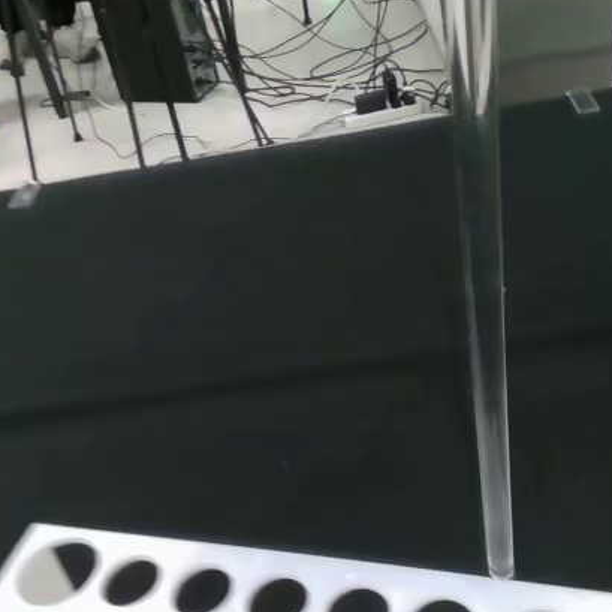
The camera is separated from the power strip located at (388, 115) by 259 centimeters.
